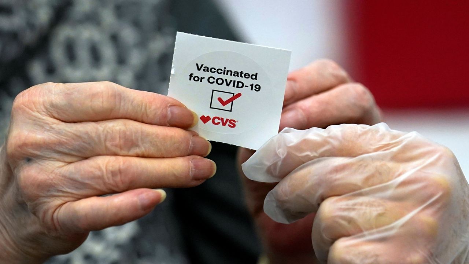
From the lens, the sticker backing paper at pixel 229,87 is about 19.0 centimetres away.
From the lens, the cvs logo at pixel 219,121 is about 19.3 centimetres away.
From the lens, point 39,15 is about 27.2 centimetres away.
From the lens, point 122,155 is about 17.9 centimetres away.
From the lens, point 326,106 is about 23.0 centimetres away.
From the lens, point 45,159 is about 17.6 centimetres away.
